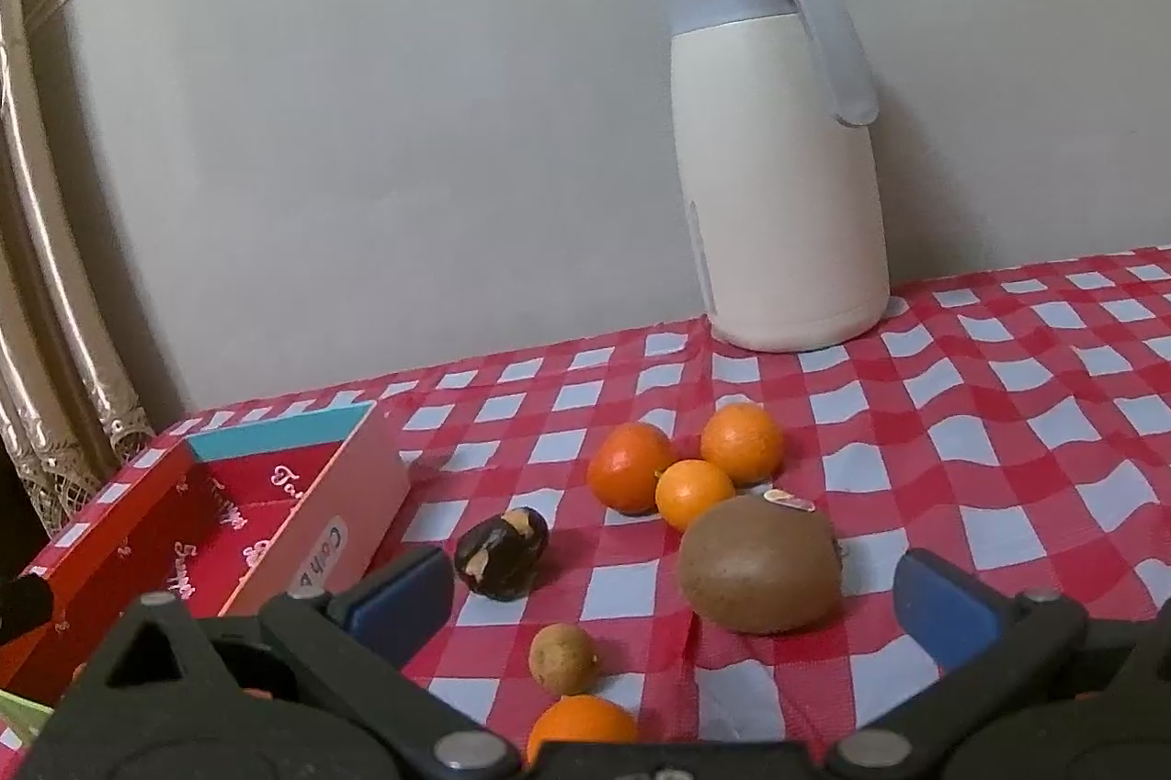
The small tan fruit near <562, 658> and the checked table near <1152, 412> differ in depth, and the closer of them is the small tan fruit.
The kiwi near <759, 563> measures 5.7 cm across.
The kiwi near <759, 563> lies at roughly 22.0 cm from the camera.
